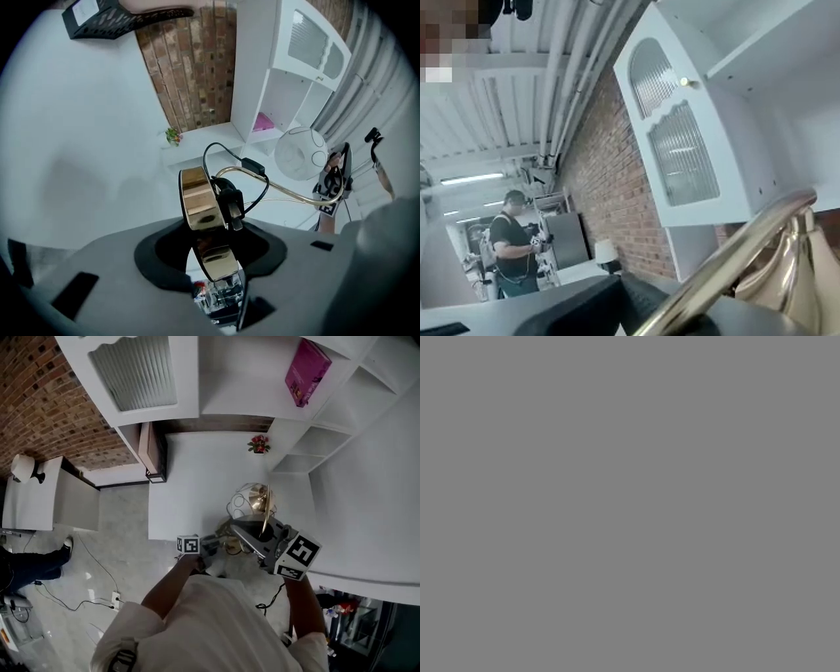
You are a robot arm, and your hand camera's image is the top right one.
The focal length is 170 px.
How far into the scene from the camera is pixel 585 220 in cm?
248.8

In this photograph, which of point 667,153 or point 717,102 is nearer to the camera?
point 717,102

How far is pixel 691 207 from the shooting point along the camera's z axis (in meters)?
0.426

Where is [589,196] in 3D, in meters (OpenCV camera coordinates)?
(-0.519, 0.353, 2.141)

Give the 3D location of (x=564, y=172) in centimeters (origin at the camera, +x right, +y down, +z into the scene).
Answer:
(-130.0, 6.4, 328.5)

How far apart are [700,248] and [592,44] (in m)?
1.591

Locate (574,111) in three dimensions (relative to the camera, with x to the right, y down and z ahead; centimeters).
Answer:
(-62.5, -65.6, 189.6)

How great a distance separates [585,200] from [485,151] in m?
2.127

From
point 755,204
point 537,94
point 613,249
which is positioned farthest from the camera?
point 537,94

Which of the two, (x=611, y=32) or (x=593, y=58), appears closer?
(x=611, y=32)

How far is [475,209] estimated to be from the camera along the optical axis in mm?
2739

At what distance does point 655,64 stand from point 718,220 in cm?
45.9

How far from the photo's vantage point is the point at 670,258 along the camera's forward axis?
3.229ft

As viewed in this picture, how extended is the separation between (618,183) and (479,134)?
2.410 meters

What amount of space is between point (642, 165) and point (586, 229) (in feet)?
5.943

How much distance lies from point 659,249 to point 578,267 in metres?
1.440

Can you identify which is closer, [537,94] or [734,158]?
[734,158]

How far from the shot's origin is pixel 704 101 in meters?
0.359

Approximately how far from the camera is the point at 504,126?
226.3cm

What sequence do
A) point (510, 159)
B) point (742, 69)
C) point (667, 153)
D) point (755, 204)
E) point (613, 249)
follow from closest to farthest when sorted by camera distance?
1. point (755, 204)
2. point (742, 69)
3. point (667, 153)
4. point (613, 249)
5. point (510, 159)

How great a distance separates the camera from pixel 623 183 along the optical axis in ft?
4.516

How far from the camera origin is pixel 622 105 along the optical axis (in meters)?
1.258

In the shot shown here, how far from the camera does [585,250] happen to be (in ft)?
7.719
